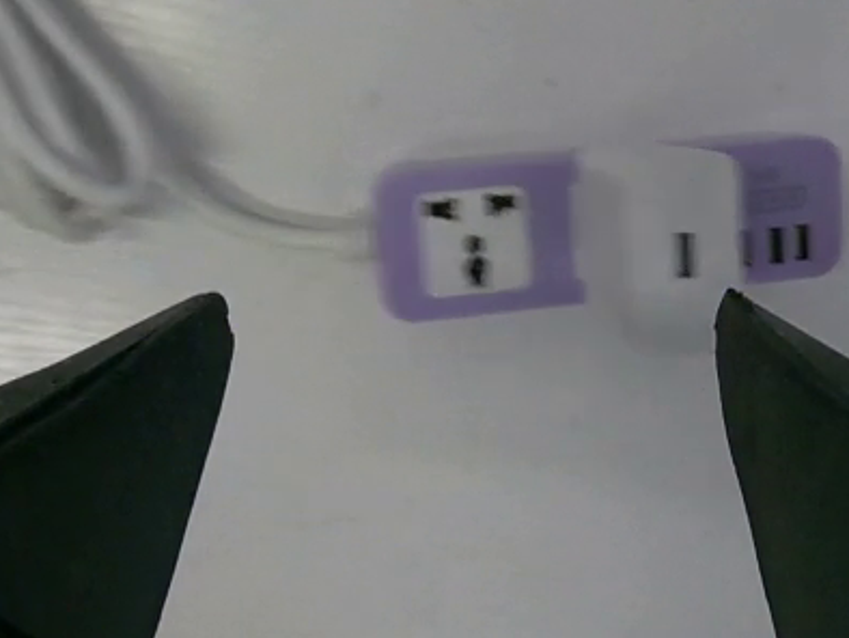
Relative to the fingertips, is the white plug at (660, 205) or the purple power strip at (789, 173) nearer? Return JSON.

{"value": "white plug"}

